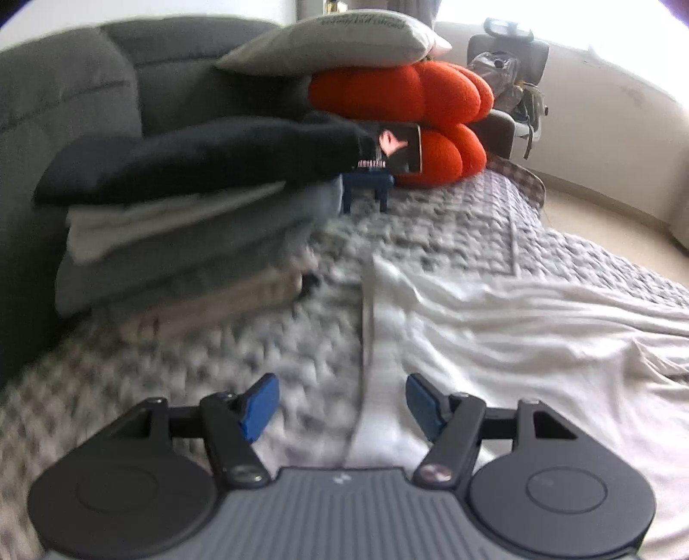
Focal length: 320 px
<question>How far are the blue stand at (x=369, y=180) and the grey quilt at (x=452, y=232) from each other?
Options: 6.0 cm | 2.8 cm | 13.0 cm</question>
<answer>13.0 cm</answer>
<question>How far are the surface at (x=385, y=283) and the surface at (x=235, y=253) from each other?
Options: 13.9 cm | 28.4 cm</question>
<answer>13.9 cm</answer>
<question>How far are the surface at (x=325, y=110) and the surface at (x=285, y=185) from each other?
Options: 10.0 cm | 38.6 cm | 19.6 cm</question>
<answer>38.6 cm</answer>
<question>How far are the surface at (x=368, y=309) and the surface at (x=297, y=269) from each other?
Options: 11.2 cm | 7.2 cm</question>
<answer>7.2 cm</answer>
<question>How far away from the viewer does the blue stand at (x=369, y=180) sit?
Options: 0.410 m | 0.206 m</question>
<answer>0.410 m</answer>
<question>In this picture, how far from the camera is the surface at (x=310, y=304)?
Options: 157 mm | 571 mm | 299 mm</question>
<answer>299 mm</answer>
